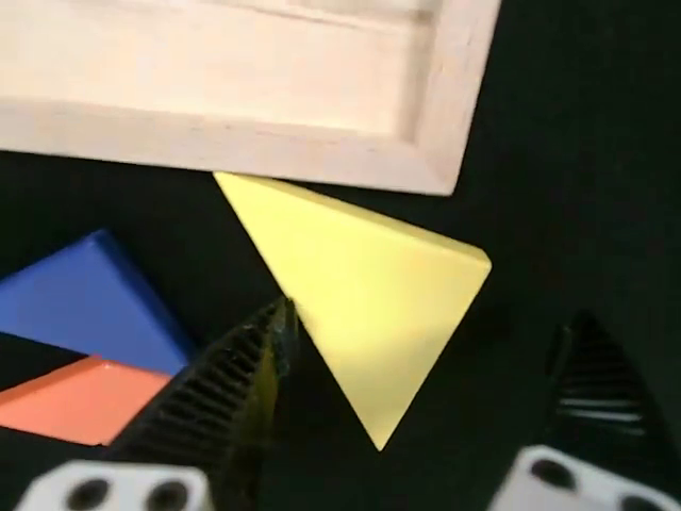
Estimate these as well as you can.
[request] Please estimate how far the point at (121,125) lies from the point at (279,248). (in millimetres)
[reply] 46
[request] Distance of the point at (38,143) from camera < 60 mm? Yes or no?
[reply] no
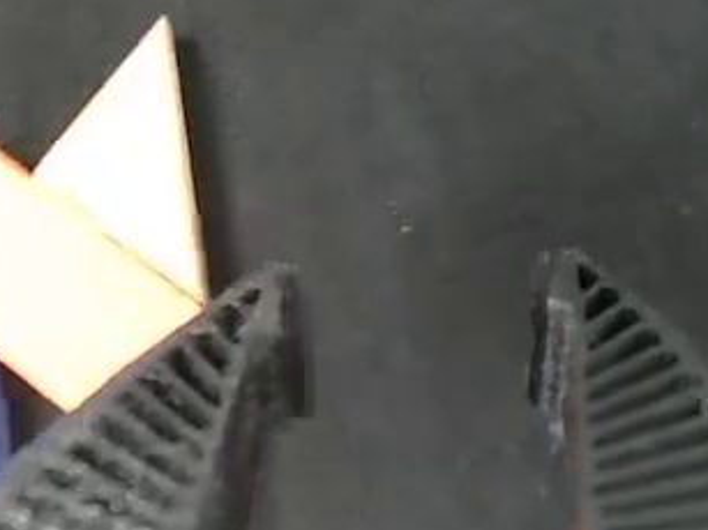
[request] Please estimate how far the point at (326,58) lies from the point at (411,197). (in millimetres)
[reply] 29
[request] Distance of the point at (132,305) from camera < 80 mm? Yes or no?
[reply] no
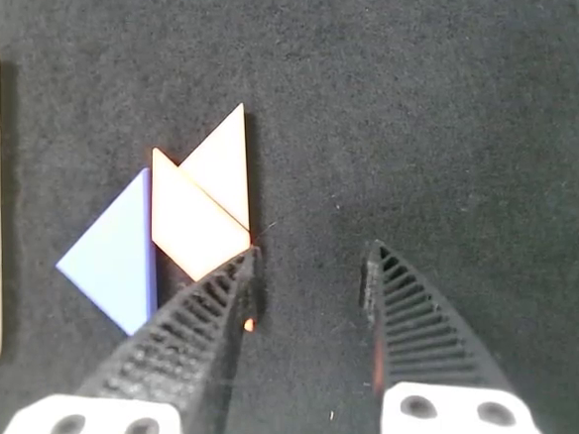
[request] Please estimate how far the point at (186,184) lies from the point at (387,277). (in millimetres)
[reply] 85
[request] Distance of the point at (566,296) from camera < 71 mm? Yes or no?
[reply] no
